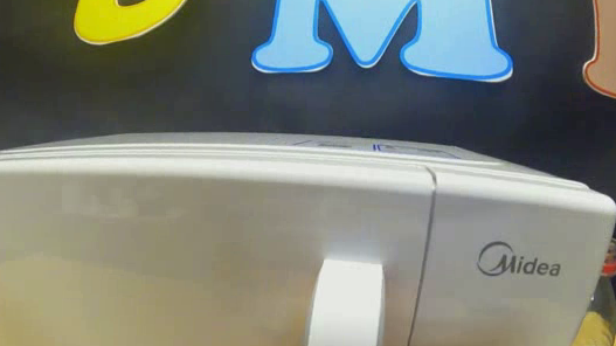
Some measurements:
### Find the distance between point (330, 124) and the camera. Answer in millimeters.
It's about 499 millimeters away.

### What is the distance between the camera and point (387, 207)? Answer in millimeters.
It's 106 millimeters away.

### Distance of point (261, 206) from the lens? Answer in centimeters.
It's roughly 11.1 centimeters from the lens.

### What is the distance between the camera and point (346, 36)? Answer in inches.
It's 19.2 inches away.

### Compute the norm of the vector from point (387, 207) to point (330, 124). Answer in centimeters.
I get 40.3 centimeters.

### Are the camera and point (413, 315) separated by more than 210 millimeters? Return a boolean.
false

